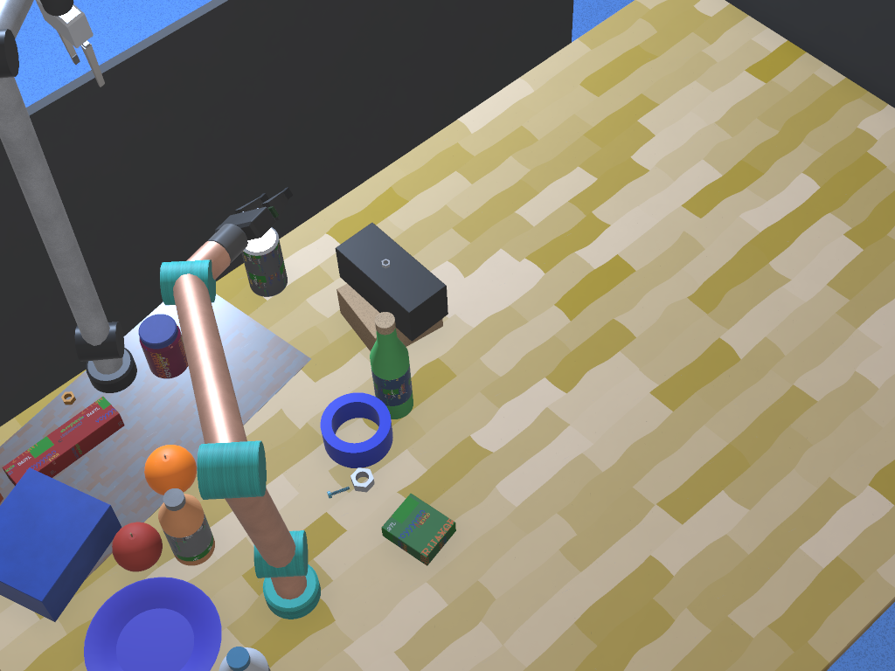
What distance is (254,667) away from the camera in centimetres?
178.9

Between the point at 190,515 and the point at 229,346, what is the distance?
1.316 ft

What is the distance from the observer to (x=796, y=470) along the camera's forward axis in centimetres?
208.4

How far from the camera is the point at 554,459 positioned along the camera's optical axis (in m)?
2.11

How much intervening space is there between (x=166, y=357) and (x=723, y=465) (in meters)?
0.90

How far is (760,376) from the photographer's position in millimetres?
2187

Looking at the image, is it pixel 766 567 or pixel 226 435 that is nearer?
pixel 226 435

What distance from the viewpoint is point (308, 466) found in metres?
2.12

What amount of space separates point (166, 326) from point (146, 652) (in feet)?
1.71

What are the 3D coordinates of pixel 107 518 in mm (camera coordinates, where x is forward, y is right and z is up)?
(2012, -509, -274)

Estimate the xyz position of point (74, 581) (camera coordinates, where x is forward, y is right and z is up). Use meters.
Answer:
(1.989, -0.551, -0.364)

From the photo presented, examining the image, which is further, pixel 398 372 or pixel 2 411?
pixel 2 411

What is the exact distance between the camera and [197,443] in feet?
7.05

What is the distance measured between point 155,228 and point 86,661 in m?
0.97

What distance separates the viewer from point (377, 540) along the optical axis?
2.04m

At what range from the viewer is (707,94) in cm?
255.9

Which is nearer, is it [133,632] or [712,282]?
[133,632]

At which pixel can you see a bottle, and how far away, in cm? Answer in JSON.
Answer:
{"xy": [186, 528], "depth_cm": 193.7}
